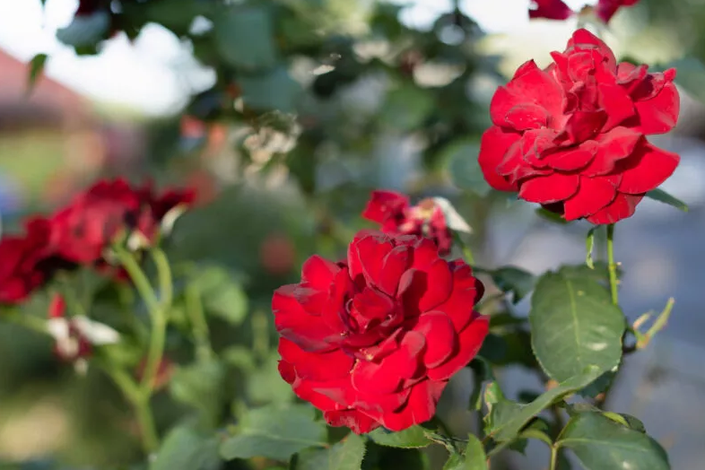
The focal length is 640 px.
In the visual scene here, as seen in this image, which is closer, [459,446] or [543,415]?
[459,446]

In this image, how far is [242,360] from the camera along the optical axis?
0.76 m

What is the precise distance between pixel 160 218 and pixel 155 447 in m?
0.26

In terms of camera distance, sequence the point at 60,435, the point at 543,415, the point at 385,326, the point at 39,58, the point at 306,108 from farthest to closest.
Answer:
1. the point at 60,435
2. the point at 306,108
3. the point at 39,58
4. the point at 543,415
5. the point at 385,326

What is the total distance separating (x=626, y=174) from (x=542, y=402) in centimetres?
14

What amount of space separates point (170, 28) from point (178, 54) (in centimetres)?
65

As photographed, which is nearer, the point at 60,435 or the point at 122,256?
the point at 122,256

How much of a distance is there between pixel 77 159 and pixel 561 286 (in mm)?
2714

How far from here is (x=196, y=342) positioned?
77 cm

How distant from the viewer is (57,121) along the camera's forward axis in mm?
3253

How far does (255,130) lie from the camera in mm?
964

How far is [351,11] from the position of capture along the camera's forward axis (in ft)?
4.40

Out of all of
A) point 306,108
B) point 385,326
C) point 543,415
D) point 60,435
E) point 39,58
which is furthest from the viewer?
point 60,435

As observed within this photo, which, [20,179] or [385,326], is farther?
[20,179]

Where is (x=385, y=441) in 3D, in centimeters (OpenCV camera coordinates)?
(2, 11, 35)

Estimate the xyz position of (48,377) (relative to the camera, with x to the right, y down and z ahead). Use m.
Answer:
(-0.90, 0.42, 1.89)

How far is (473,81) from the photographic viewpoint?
937mm

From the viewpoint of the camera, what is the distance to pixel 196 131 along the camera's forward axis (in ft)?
3.39

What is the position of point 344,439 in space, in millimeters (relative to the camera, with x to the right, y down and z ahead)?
(-5, 125, 391)

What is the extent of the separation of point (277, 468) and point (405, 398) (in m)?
0.16

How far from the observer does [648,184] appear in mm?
347

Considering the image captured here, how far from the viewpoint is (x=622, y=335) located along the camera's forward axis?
38 cm

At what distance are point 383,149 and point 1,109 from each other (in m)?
2.65
